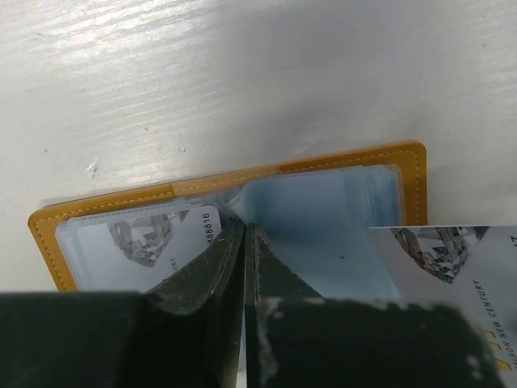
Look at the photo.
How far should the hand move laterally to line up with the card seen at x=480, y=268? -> 69 mm to the right.
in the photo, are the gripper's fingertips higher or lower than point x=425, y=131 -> Lower.
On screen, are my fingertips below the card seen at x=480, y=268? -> No.
